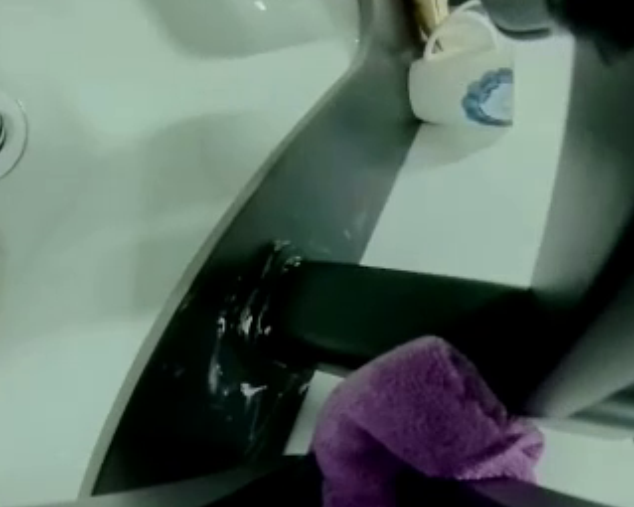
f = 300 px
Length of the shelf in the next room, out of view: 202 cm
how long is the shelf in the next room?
The shelf in the next room is 202 cm long.
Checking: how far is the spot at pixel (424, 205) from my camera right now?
227 millimetres.
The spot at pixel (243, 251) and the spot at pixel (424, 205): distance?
157 millimetres.
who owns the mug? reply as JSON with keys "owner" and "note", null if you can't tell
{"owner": null, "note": "can't tell who owns the mug from a photo"}
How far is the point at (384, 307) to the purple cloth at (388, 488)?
63 millimetres.
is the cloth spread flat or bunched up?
Bunched up
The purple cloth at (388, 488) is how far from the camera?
78 millimetres.
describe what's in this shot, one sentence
A close view of a white basin with a dark rim, with a purple cloth, a dark bar-shaped part and a white mug with a blue design beside it.
